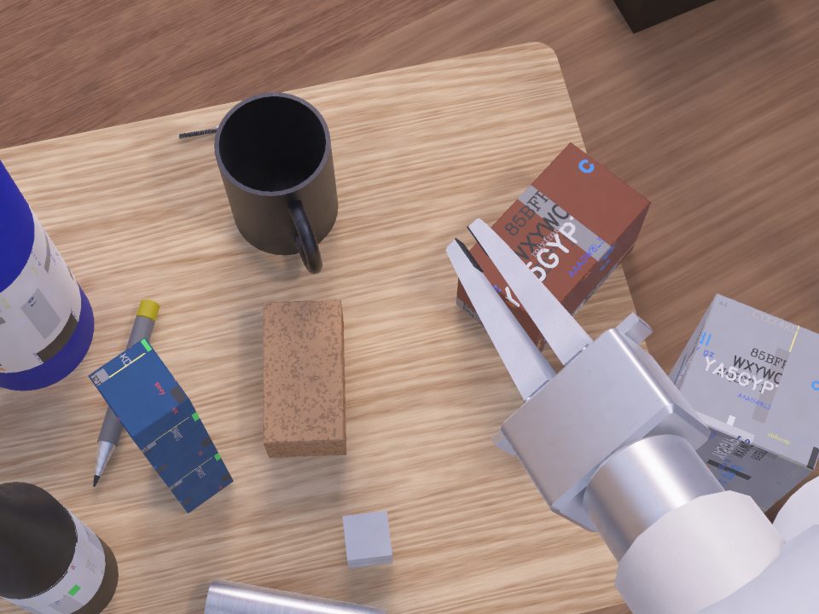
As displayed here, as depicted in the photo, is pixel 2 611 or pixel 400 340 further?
pixel 400 340

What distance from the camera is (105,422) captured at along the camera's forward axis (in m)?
0.88

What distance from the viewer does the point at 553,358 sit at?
2.975 ft

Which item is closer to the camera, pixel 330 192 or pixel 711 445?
pixel 711 445

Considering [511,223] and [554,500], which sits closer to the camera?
[554,500]

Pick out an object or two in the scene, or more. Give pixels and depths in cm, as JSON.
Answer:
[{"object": "block", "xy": [368, 539], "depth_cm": 83.5}, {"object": "mug", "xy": [279, 160], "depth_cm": 95.4}]

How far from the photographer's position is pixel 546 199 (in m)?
0.86

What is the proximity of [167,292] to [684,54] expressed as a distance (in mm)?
415

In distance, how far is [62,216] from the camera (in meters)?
0.94

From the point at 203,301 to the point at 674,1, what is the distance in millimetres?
403

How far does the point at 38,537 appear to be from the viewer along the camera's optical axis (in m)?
0.70

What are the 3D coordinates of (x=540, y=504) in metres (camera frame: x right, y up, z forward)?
(0.085, -0.128, 0.872)

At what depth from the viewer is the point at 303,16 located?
1.81 m

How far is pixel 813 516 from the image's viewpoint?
857 millimetres

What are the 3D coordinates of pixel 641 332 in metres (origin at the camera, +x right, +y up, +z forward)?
(0.104, -0.011, 0.602)

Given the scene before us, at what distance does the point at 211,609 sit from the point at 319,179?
277mm

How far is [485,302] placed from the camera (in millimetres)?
653

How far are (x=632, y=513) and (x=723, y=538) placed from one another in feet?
0.13
